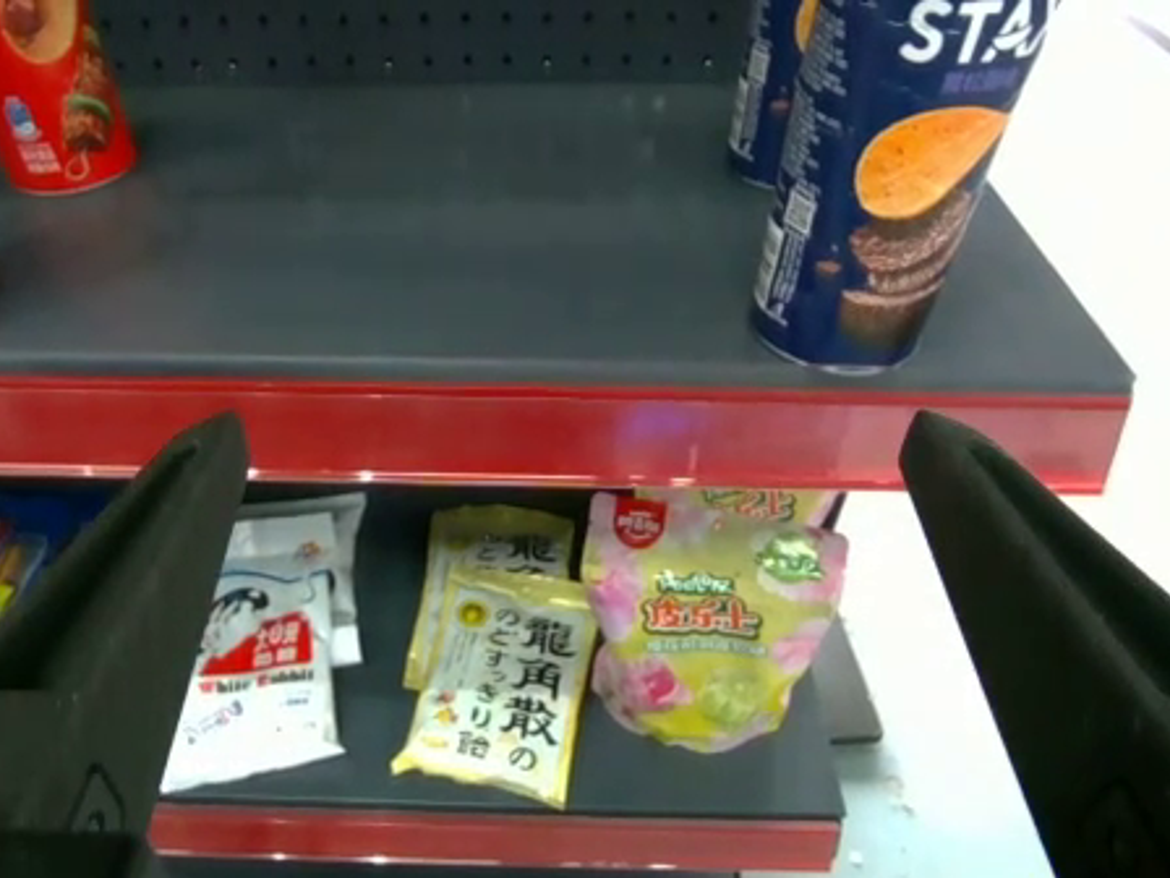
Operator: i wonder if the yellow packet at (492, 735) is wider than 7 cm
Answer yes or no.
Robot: yes
